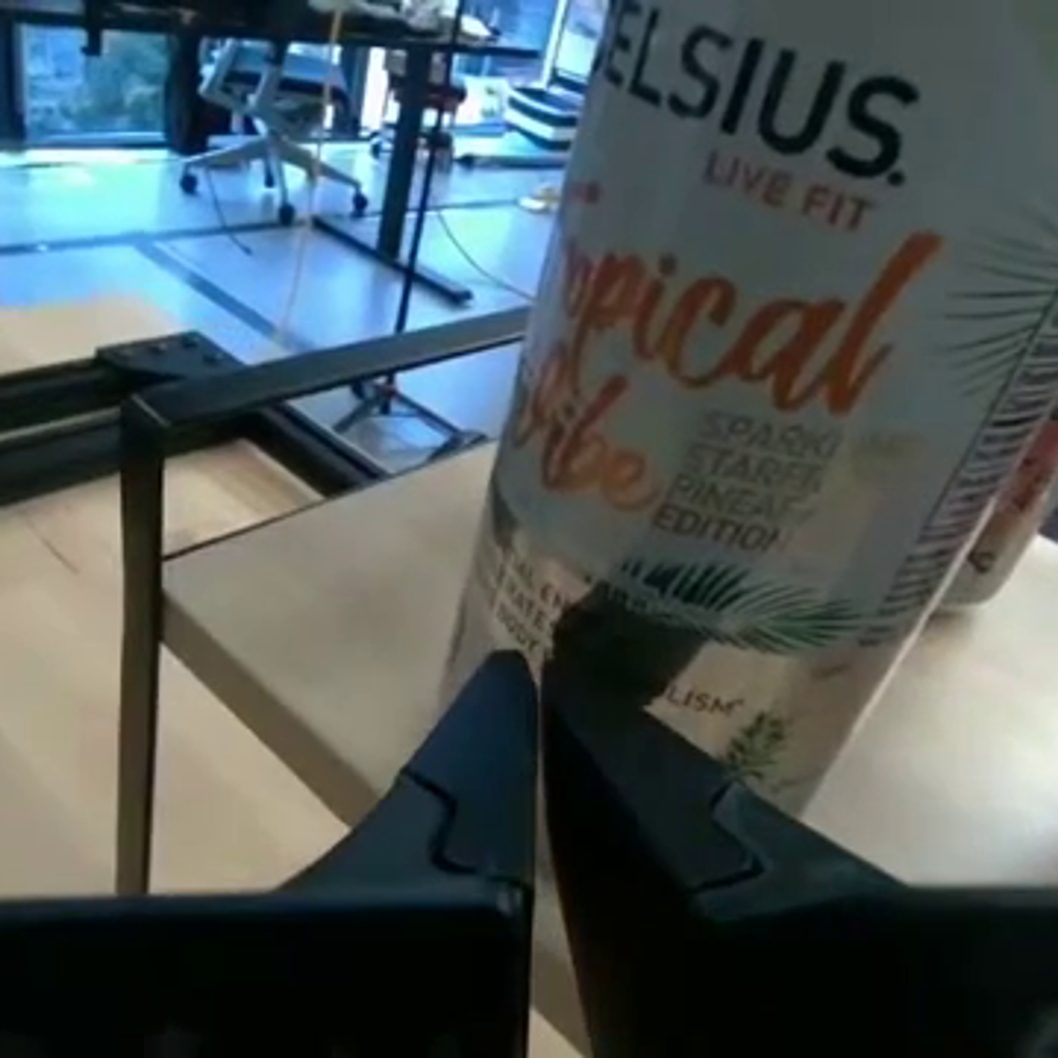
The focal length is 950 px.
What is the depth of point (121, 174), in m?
3.457
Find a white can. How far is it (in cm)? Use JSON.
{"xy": [877, 174], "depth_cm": 8.2}
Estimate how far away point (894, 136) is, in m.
0.081
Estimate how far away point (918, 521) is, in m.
0.102
